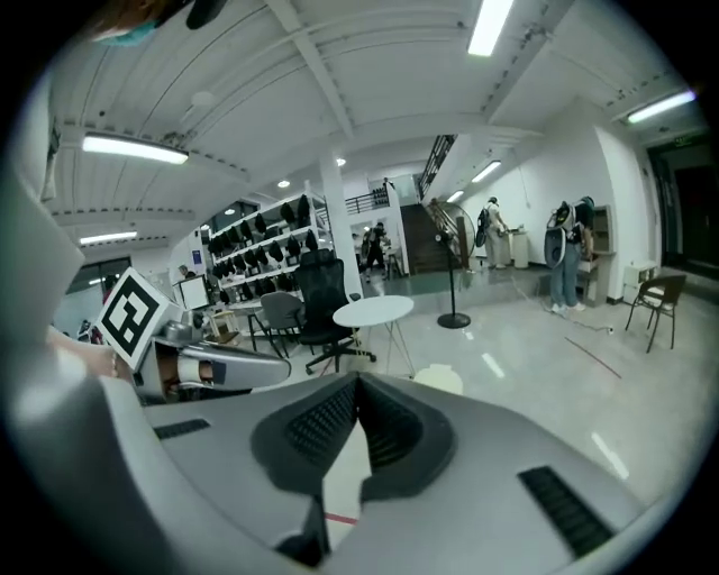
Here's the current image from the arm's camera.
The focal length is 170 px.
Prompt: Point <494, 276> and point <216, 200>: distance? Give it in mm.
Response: Around 5480mm

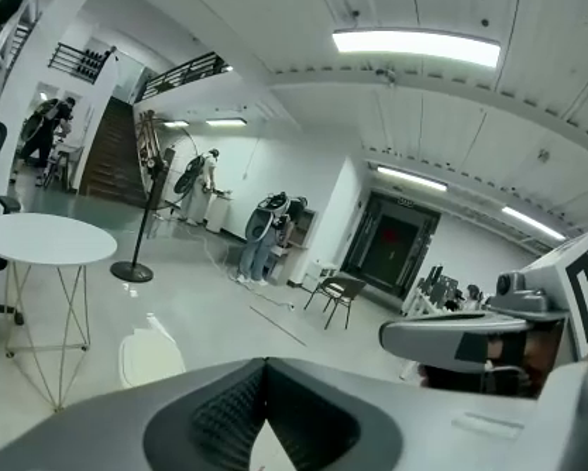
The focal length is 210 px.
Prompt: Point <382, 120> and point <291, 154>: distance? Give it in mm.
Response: Around 1671mm

